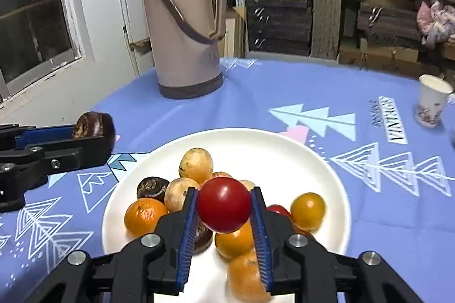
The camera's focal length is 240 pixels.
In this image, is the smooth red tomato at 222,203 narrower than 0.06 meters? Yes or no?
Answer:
Yes
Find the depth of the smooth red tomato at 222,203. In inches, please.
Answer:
4.1 inches
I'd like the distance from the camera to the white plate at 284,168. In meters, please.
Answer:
0.298 meters
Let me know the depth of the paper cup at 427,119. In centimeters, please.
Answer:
33.7 centimeters
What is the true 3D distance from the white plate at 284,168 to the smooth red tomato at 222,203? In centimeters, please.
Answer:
20.9 centimeters
